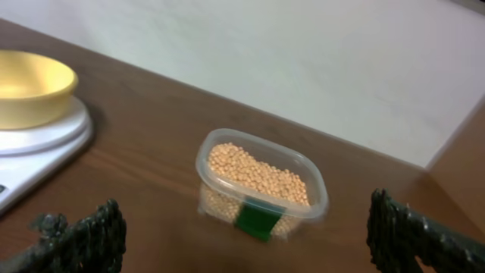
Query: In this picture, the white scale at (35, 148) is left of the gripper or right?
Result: Pretty sure it's left.
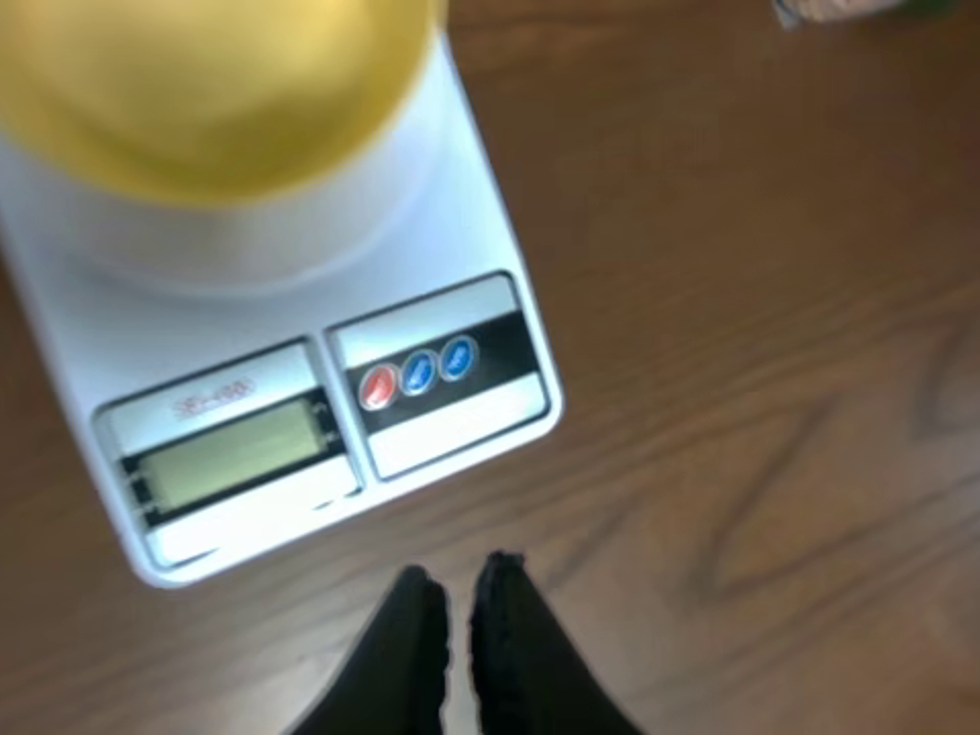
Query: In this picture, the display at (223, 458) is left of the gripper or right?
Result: Pretty sure it's left.
